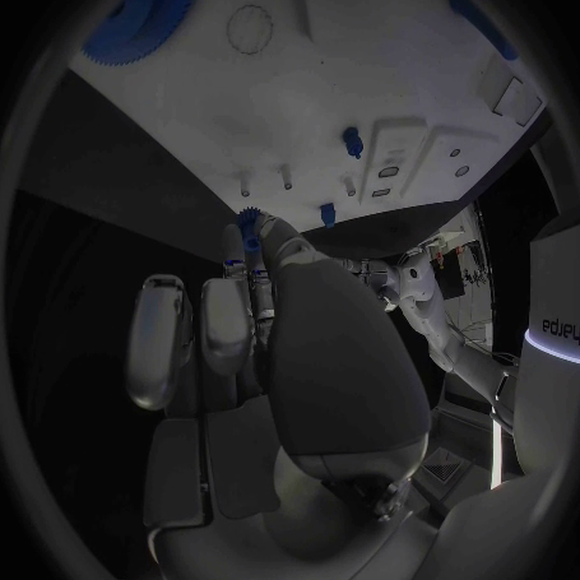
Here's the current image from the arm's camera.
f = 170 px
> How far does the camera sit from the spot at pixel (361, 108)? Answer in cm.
10 centimeters
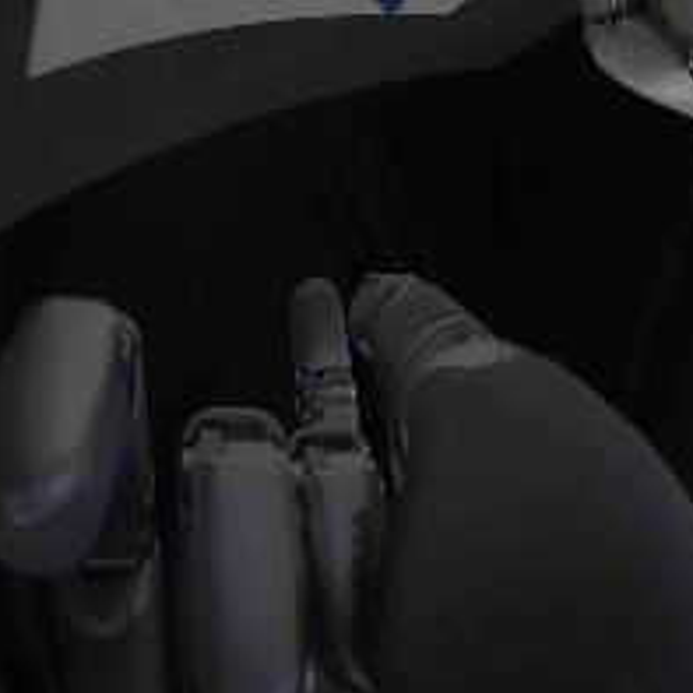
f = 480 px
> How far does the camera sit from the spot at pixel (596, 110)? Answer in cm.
83 centimeters
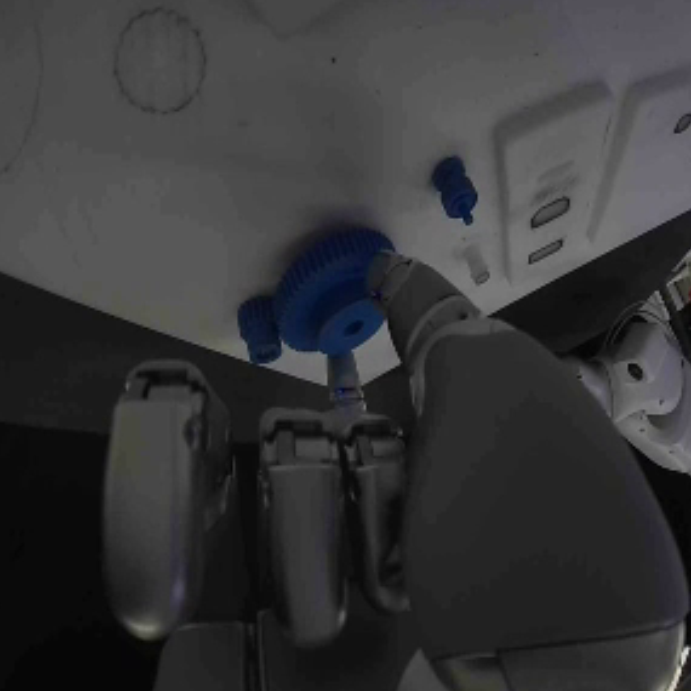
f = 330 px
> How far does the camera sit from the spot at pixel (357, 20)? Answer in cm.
7 centimeters
